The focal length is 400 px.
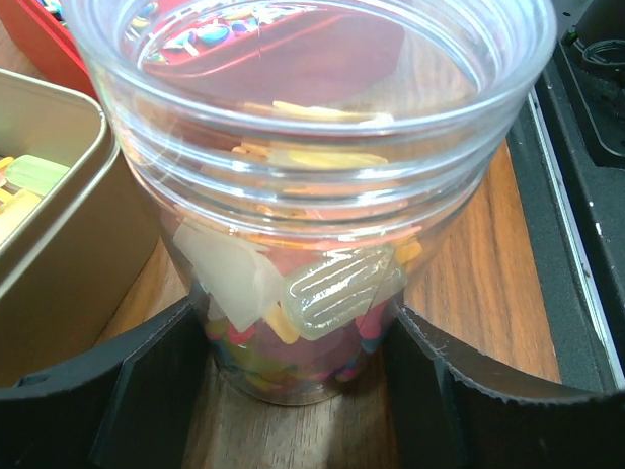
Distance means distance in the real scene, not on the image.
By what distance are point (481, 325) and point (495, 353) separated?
0.038ft

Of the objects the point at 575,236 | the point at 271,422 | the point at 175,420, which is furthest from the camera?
the point at 575,236

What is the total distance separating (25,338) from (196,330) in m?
0.05

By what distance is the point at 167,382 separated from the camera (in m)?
0.10

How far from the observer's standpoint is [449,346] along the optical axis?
0.09 m

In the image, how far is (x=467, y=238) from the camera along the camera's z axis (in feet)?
0.60

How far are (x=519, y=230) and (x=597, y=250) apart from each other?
41mm

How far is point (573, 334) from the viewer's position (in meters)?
0.18

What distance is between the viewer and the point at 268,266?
67 millimetres

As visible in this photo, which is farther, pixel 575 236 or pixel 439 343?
pixel 575 236

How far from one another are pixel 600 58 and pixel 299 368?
0.901 feet

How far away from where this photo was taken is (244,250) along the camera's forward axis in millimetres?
65

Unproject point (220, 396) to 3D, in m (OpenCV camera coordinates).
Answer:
(-0.032, 0.056, 0.136)

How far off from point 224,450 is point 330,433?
35 mm

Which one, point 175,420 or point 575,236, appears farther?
point 575,236

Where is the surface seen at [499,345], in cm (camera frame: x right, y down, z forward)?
(7.5, 4.4, 15.5)

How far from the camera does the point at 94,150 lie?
4.59 inches

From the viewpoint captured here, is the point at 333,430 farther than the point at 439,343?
Yes

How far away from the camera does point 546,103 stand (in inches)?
10.05

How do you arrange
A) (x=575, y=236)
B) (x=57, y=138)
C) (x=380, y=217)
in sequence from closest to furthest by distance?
(x=380, y=217), (x=57, y=138), (x=575, y=236)

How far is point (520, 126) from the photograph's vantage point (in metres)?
0.26

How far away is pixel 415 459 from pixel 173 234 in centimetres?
7.9

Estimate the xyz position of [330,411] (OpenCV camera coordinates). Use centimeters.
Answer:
(0.6, 6.2, 13.6)
